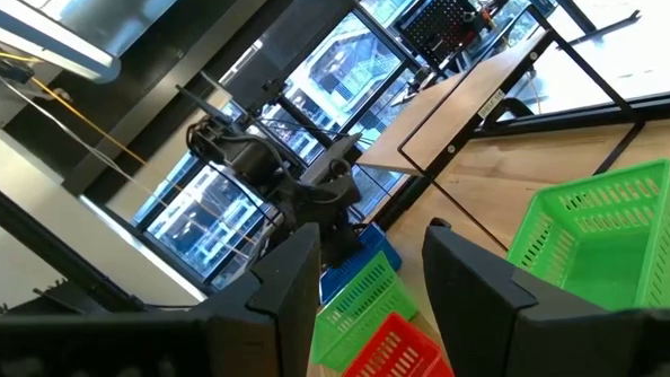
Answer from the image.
The green basket @ (605, 239) stays where it is. Does the red basket @ (398, 353) need to be moved left or right to reach it?

right

From the red basket @ (398, 353), is the green basket @ (605, 239) down or up in the frame?

up

After a forward step of 0.25 metres, would the gripper's fingertips sit short of the green basket @ (605, 239)?

no

